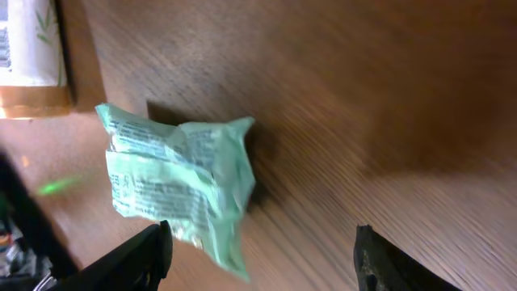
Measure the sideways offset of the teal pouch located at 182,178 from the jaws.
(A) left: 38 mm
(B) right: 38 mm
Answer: (A) left: 38 mm
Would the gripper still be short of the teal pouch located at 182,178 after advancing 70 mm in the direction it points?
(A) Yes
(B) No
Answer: (B) No
